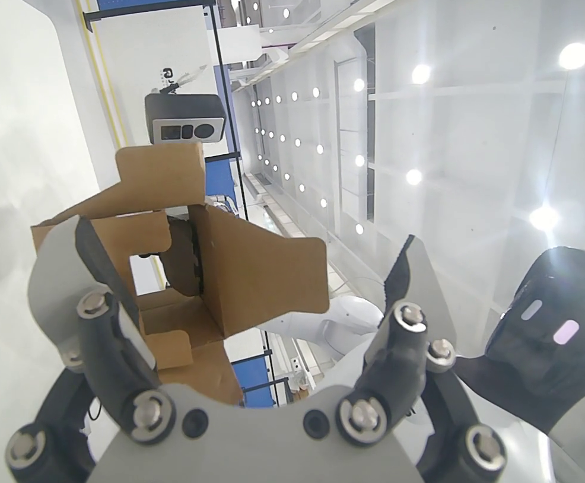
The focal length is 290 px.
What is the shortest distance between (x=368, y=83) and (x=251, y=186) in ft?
12.53

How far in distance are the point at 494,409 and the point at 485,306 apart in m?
4.58

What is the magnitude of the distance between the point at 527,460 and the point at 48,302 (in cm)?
50.3

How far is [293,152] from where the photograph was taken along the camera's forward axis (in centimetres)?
752.2

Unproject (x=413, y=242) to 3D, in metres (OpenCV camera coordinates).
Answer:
(0.047, 0.000, 0.116)

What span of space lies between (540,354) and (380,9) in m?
5.55

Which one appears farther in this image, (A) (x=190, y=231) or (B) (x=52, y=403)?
(A) (x=190, y=231)

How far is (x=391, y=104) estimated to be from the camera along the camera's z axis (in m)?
4.70

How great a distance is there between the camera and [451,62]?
374.1 centimetres

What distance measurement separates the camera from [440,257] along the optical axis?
4.65m

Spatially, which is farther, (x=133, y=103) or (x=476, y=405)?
(x=133, y=103)

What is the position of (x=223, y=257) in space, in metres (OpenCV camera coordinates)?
(-0.036, 0.009, 0.148)

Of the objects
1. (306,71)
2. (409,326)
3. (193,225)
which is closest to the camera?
(409,326)

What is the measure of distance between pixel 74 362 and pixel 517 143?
447.5cm

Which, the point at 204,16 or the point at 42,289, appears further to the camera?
the point at 204,16

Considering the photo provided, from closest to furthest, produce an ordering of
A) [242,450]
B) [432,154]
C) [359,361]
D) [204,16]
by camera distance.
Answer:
[242,450] → [359,361] → [204,16] → [432,154]

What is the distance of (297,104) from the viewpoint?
688.7 cm

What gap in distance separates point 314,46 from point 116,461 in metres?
7.25

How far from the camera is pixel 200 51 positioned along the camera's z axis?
8.069 feet

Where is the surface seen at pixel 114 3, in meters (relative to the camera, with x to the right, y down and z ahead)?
(-1.554, -2.100, 2.115)

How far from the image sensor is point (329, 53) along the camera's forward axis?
220.15 inches

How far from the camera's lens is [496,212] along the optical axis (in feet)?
12.60

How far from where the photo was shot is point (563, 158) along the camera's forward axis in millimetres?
3121
